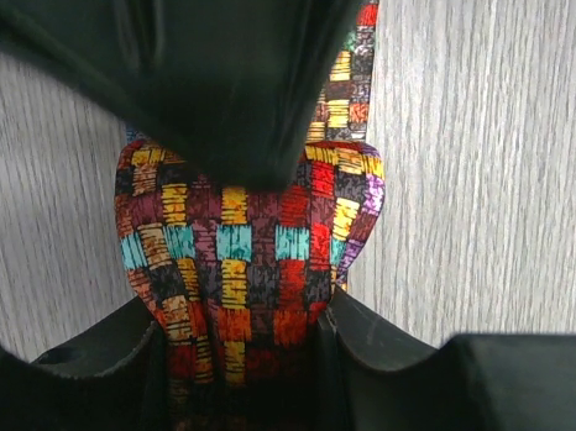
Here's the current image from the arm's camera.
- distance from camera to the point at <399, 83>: 150 mm
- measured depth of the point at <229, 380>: 97 mm
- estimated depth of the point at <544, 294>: 177 mm
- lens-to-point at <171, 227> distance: 92 mm
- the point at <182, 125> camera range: 72 mm
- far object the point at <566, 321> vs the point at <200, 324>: the point at <566, 321>
